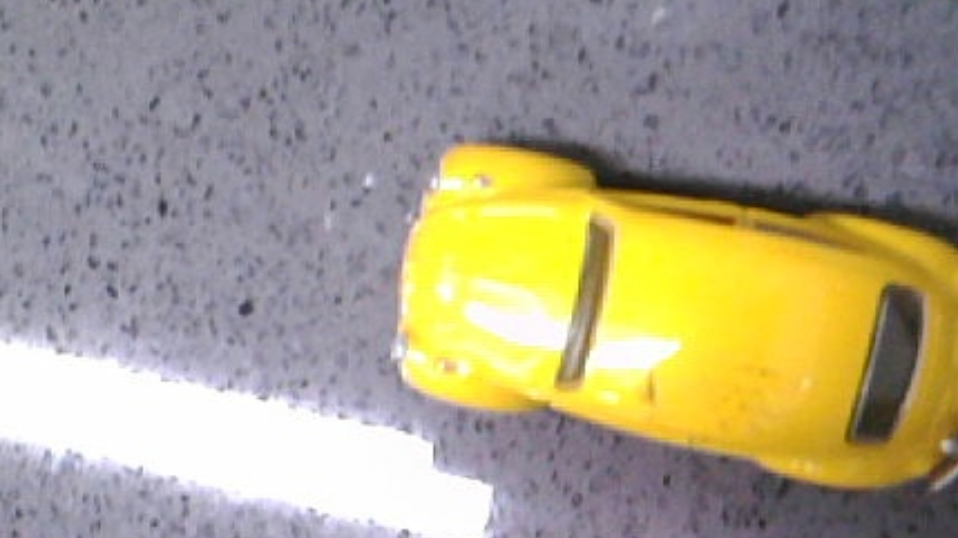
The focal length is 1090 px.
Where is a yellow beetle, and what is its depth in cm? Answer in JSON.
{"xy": [831, 349], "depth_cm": 17.6}
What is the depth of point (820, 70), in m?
0.207
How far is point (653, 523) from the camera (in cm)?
21.9
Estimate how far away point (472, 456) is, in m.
0.223
